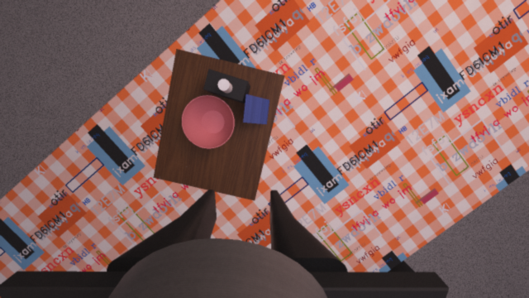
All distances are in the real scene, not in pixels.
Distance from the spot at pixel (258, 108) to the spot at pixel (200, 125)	4.6 inches
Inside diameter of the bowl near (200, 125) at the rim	3.6 inches
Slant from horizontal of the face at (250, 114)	55 deg
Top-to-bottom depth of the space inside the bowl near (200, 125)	1.5 inches
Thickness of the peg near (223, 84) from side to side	0.7 inches
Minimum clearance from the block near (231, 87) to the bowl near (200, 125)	0.2 inches
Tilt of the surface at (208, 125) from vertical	89 deg
